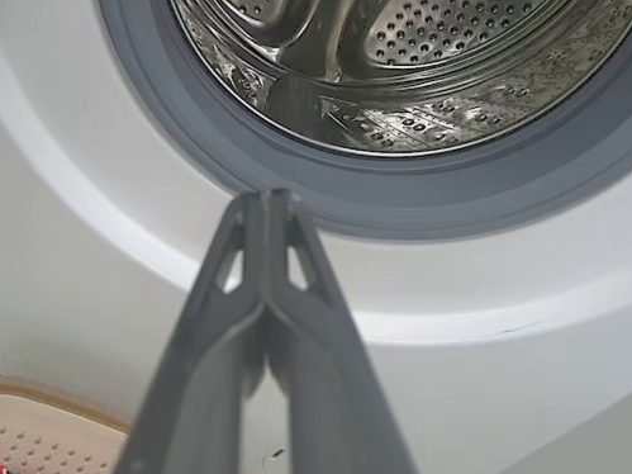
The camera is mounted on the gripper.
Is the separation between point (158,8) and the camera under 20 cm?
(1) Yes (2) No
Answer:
(2) No
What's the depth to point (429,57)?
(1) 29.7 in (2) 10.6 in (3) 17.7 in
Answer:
(1) 29.7 in
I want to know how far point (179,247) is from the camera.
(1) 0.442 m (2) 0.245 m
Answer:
(1) 0.442 m
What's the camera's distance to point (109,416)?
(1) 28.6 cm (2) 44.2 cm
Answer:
(2) 44.2 cm
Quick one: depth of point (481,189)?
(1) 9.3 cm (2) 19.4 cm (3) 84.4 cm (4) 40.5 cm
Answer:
(4) 40.5 cm
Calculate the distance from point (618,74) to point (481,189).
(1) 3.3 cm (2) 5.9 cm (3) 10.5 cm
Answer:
(3) 10.5 cm
